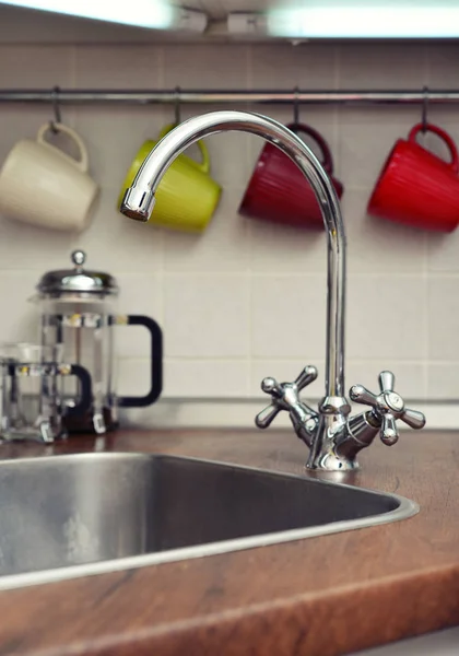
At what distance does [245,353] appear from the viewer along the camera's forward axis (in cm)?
125

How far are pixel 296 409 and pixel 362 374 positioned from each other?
34cm

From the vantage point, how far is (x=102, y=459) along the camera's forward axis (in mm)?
973

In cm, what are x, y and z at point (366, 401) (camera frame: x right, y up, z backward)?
(13, -7, -82)

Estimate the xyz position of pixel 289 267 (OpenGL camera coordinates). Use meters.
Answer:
(0.09, 0.09, -1.25)

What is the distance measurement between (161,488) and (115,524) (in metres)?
0.06

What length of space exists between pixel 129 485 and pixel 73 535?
9cm

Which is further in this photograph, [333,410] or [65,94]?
[65,94]

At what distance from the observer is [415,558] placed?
54 cm

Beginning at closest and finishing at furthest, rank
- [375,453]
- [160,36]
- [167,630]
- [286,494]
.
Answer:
[167,630]
[286,494]
[375,453]
[160,36]

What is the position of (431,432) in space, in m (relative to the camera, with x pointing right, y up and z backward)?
(0.28, -0.15, -1.21)

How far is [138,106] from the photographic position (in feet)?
4.14

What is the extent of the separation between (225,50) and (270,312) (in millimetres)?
386

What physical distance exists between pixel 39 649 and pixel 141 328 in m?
0.89

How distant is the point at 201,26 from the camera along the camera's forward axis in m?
1.17

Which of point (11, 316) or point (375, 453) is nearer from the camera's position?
point (375, 453)

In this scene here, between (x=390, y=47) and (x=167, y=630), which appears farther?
(x=390, y=47)

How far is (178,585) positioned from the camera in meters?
0.48

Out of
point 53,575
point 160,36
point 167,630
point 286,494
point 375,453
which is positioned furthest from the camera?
point 160,36

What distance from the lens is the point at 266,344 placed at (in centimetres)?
125

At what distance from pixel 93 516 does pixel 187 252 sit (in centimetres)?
46

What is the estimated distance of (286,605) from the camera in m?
0.45

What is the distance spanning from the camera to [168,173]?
116cm
